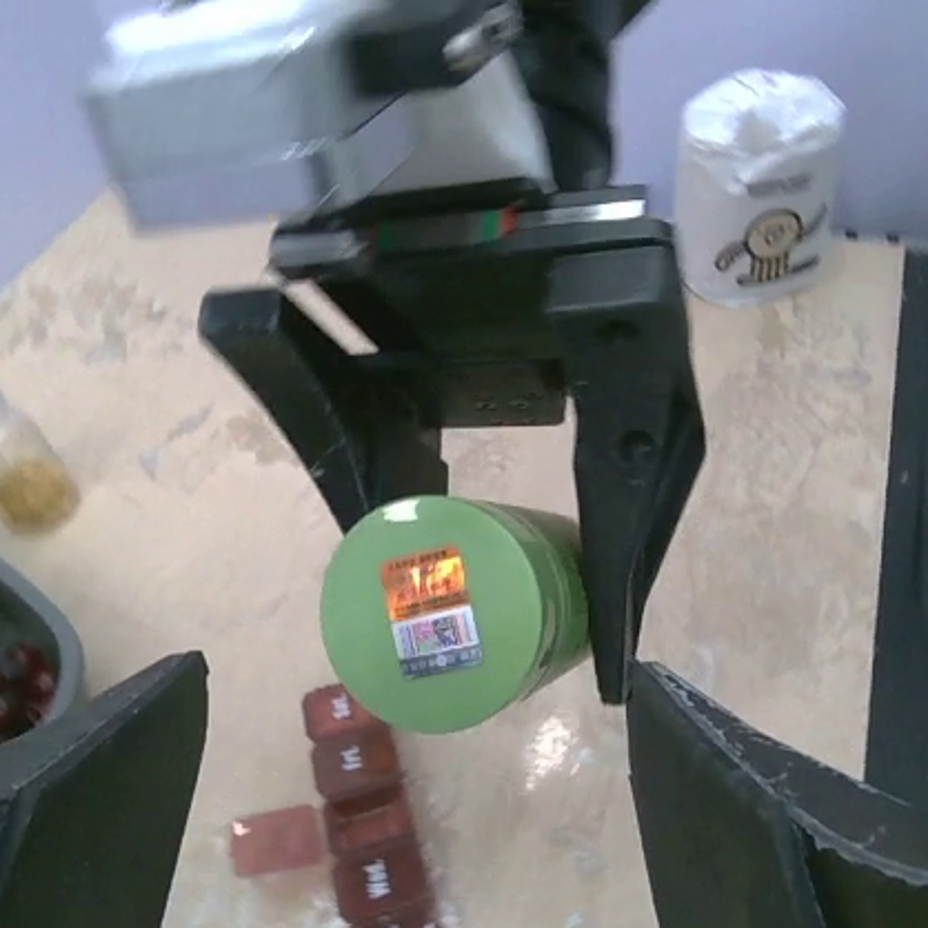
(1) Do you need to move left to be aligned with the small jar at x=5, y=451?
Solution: Yes
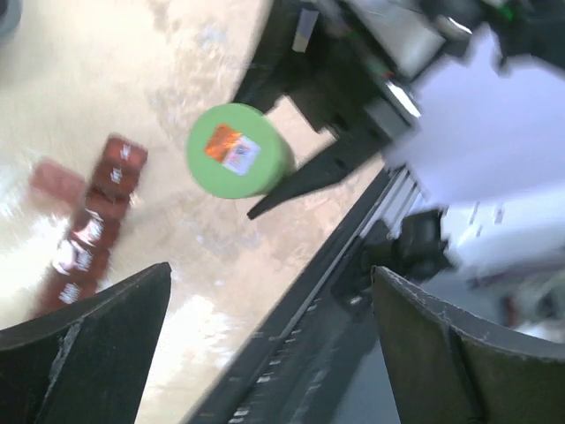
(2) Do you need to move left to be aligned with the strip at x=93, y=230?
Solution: Yes
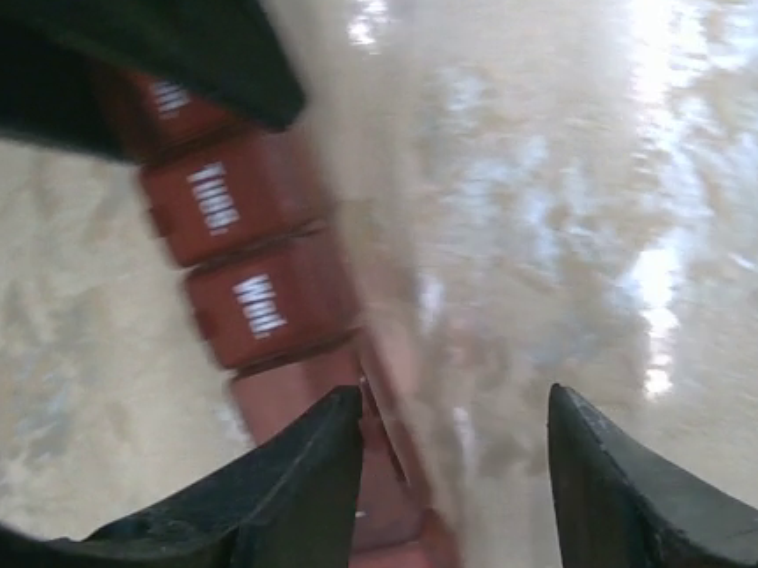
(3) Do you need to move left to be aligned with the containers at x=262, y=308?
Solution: Yes
